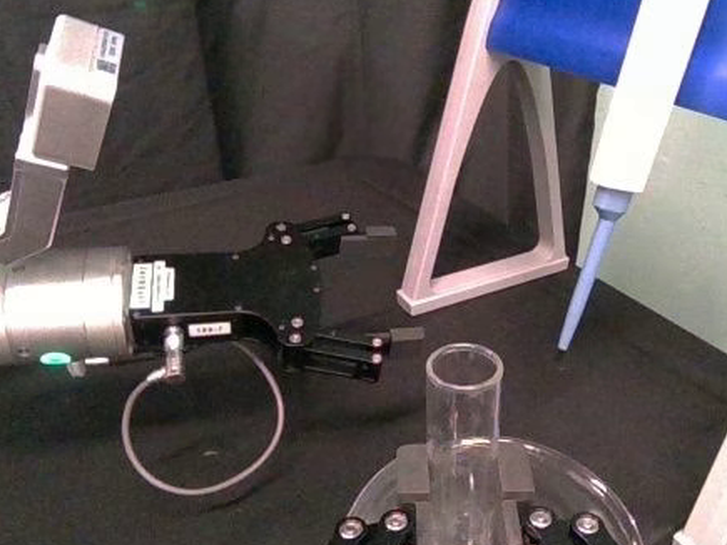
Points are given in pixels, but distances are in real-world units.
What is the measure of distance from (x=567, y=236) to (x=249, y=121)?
480mm

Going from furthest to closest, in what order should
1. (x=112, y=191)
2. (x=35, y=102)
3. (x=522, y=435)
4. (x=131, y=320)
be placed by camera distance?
1. (x=112, y=191)
2. (x=522, y=435)
3. (x=131, y=320)
4. (x=35, y=102)

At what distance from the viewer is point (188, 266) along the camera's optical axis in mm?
358

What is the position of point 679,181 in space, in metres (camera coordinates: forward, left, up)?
(0.808, -0.403, 0.116)

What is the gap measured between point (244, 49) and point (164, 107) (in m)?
0.111

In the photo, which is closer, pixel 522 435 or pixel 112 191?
pixel 522 435

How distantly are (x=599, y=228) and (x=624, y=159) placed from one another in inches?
1.68

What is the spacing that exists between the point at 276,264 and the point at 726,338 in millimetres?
679

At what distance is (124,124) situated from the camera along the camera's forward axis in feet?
2.329

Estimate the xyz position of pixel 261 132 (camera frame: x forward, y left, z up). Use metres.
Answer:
(0.802, 0.122, 0.169)

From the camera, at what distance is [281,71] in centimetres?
76.9

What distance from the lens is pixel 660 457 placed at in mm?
393

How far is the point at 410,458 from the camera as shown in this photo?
0.497 feet

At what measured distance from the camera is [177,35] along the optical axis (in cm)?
68.7

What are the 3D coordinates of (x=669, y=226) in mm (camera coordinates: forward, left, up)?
(840, -404, 61)

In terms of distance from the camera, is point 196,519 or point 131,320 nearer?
point 131,320

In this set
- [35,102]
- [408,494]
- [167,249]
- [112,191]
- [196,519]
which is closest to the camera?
[408,494]

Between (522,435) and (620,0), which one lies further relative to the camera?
(522,435)

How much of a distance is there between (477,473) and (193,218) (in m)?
0.605

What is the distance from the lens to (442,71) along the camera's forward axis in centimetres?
81.2

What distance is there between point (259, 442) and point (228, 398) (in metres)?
0.050

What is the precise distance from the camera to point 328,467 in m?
0.397

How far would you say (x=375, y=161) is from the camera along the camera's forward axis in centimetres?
84.1
